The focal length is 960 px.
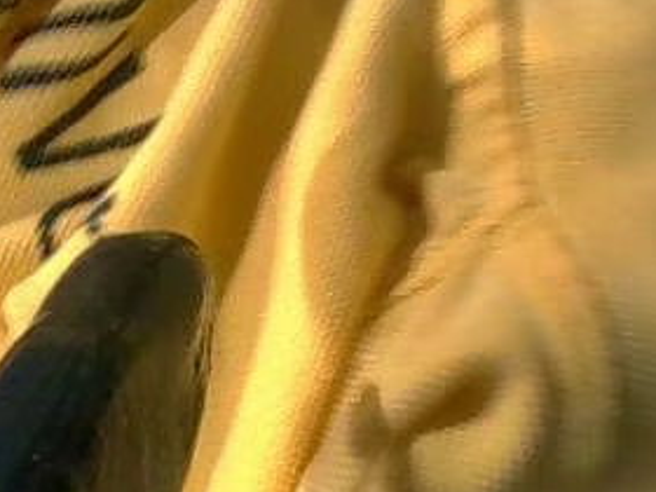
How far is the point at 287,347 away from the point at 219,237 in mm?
19

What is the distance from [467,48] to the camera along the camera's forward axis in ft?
0.41

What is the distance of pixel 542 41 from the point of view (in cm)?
12.5

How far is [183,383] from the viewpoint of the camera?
0.09 meters

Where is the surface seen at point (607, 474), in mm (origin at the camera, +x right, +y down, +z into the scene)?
(35, 29, 117)

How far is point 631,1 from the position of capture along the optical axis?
0.429 feet

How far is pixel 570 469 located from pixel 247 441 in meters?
0.04

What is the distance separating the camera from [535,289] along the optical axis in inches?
4.58

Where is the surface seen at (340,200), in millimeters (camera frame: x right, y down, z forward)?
(2, -6, 124)

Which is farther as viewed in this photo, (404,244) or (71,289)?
(404,244)

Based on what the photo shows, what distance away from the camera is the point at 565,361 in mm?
113

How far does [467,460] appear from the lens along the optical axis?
11.7cm

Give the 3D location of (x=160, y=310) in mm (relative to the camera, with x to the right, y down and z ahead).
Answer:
(-15, 6, 86)

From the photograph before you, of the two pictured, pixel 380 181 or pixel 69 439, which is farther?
pixel 380 181

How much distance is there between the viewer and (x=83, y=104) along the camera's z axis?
13.0cm

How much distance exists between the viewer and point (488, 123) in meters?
0.12

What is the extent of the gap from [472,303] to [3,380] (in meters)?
0.06

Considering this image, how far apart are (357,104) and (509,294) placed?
0.03 meters
